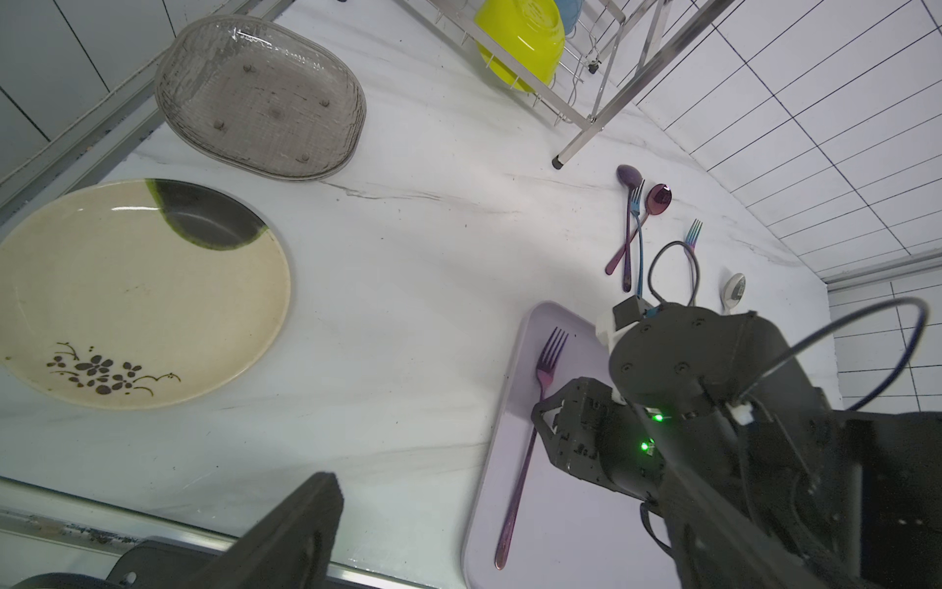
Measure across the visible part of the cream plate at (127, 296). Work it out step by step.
Real size ≈ 14.9 cm
Edge pixels: (145, 179), (145, 409)
Size in pixels = 409 − 179 = 230 px
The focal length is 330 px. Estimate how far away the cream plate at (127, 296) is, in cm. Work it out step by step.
Depth = focal length × real size ÷ size in pixels = 330 × 14.9 ÷ 230 = 21.4 cm
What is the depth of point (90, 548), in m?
0.19
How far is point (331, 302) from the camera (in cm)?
28.3
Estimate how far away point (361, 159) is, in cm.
32.8
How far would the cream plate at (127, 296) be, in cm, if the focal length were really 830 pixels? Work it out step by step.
Depth = focal length × real size ÷ size in pixels = 830 × 14.9 ÷ 230 = 53.8 cm
